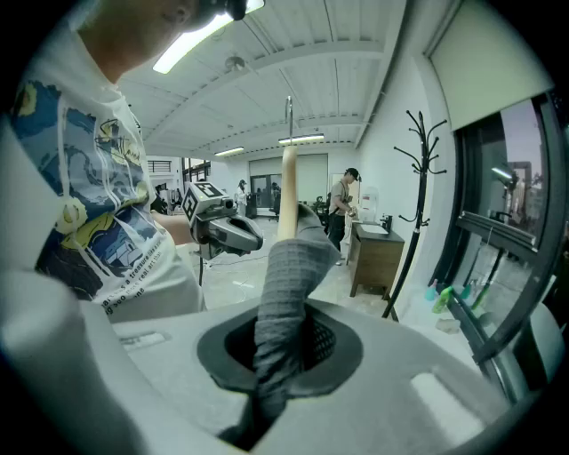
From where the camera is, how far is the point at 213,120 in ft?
7.636

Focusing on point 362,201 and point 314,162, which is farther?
point 314,162

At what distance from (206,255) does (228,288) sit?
1585 millimetres

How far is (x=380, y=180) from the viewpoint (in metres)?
1.982

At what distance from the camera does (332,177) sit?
14.244 feet

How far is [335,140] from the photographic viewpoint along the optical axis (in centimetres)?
395.1

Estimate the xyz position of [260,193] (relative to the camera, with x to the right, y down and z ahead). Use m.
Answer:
(-0.979, -1.278, 4.970)

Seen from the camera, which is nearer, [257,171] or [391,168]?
[391,168]

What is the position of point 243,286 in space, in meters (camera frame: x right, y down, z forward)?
(-0.553, 0.777, 1.614)

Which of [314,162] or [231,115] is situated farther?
[314,162]

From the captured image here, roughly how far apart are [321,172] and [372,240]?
3.964 m

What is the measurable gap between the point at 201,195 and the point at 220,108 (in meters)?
3.031

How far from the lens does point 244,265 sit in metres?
2.125

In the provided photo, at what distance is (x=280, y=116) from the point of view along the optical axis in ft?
8.366

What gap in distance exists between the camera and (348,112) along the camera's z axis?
2177mm

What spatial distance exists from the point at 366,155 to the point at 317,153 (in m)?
1.896

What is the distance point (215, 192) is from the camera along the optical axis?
0.259 metres

